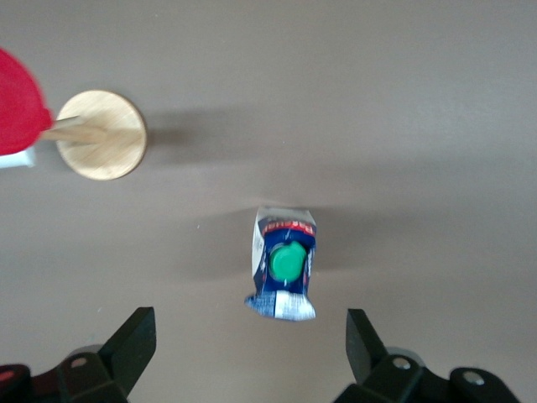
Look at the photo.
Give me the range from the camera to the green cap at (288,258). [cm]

29.9 centimetres

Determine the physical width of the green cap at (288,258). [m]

0.031 metres

